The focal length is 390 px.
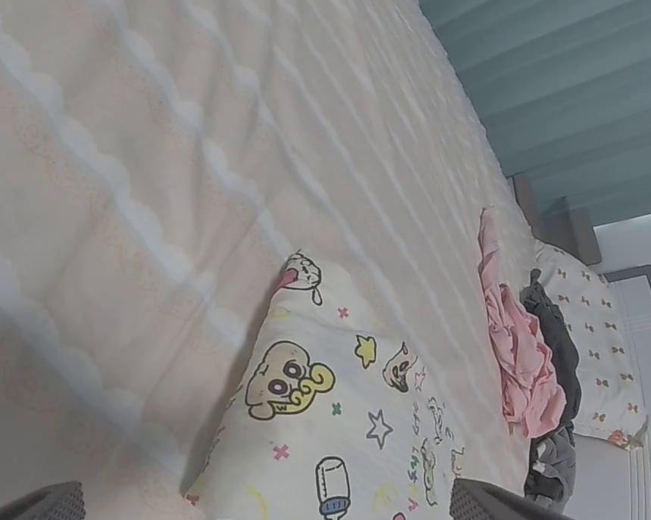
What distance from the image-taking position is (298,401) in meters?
0.185

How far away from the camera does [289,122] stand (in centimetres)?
32.1

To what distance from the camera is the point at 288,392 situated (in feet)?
0.608

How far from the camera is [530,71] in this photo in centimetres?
130.0

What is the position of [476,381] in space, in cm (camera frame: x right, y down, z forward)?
(22.6, 17.4, 55.3)

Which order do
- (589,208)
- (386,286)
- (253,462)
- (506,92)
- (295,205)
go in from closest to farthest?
(253,462), (295,205), (386,286), (506,92), (589,208)

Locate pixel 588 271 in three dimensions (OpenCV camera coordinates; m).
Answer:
(0.950, 0.025, 1.302)

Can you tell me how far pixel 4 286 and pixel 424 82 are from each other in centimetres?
79.4

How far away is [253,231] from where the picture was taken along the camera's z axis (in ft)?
0.824

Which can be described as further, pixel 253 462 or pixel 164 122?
pixel 164 122

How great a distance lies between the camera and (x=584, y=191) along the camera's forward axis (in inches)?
64.84

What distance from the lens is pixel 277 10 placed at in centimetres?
36.0

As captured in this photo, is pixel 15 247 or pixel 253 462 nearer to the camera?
pixel 15 247

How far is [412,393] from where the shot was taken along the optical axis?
28.1 cm

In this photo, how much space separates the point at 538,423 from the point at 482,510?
724 mm

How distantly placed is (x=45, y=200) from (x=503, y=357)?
2.325 feet

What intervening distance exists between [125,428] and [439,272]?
1.450ft

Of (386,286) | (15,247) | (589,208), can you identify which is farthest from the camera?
(589,208)

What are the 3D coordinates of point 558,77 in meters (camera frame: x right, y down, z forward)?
(0.856, -0.665, 1.284)

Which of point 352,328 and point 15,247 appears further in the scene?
point 352,328

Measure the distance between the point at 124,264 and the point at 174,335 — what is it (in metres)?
0.044

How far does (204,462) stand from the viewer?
0.178 meters

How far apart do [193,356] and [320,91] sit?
29.7 centimetres
